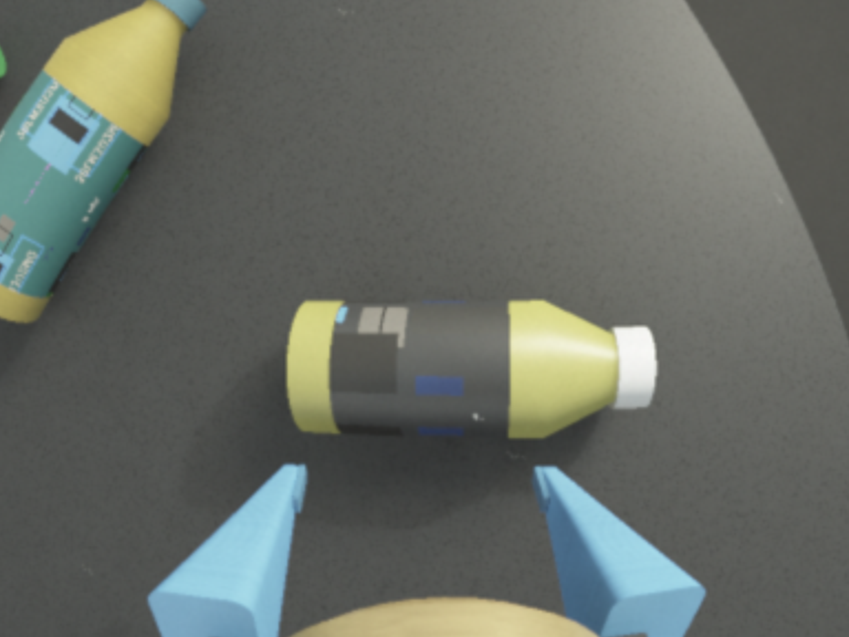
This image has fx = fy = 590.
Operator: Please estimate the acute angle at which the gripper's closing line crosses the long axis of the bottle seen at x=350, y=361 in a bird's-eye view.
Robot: 0°
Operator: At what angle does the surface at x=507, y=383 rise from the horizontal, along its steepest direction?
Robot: 11°
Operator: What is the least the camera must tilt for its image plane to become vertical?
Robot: 82°
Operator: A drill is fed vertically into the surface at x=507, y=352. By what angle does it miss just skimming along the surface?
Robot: 77°
